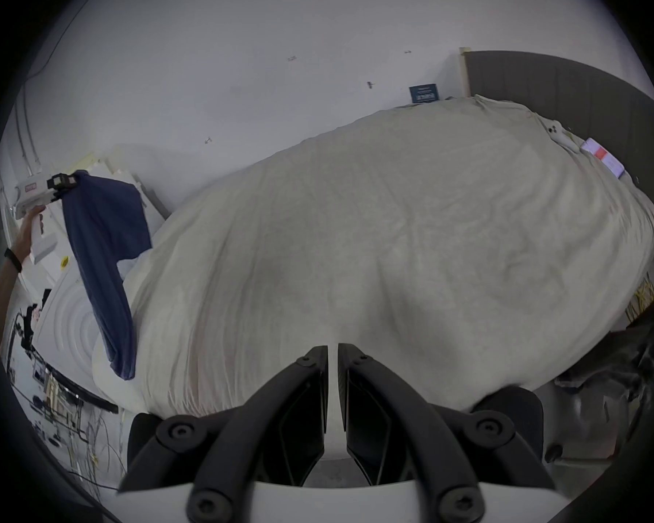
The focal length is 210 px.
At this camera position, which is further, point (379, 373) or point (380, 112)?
point (380, 112)

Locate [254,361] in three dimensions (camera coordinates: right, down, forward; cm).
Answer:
(-9.8, 13.4, 25.0)

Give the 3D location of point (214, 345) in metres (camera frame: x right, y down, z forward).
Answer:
(-0.182, 0.136, 0.289)

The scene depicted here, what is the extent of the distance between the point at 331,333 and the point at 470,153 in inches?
19.62

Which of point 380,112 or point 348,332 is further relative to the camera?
point 380,112

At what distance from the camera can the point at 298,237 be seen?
1.260ft

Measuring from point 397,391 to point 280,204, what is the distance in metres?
0.501

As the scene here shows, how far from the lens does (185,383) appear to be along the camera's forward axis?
258 mm

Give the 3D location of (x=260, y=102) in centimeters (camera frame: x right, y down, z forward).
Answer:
(-37.4, -86.4, 87.7)

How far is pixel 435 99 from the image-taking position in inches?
33.75

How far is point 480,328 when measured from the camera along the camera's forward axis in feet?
0.576

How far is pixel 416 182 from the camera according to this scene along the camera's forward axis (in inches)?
14.58

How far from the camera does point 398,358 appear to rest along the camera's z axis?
19.5 centimetres

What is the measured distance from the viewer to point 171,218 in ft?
3.266

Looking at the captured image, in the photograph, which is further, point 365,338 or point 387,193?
point 387,193

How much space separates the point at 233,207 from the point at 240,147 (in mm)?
687

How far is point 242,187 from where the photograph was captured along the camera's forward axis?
2.450ft

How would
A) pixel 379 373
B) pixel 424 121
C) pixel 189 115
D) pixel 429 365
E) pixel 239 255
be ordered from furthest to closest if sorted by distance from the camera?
pixel 189 115, pixel 424 121, pixel 239 255, pixel 429 365, pixel 379 373

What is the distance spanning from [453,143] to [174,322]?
80.6 cm

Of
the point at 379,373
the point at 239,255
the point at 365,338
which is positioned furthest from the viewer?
the point at 239,255

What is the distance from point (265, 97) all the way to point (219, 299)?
108.9 centimetres

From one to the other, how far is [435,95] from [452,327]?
1.320 metres

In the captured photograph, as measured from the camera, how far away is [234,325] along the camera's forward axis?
11.95 inches
